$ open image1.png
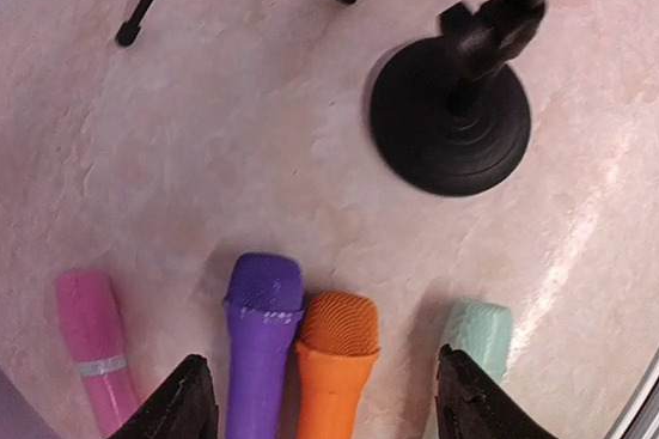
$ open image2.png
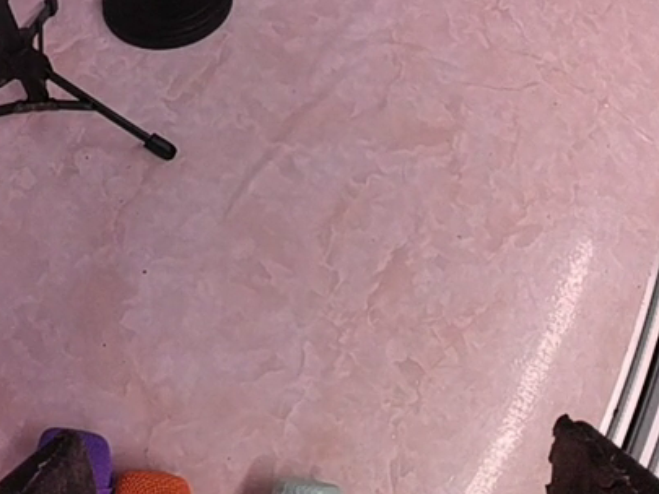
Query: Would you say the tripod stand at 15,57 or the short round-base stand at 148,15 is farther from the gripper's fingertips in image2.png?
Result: short round-base stand
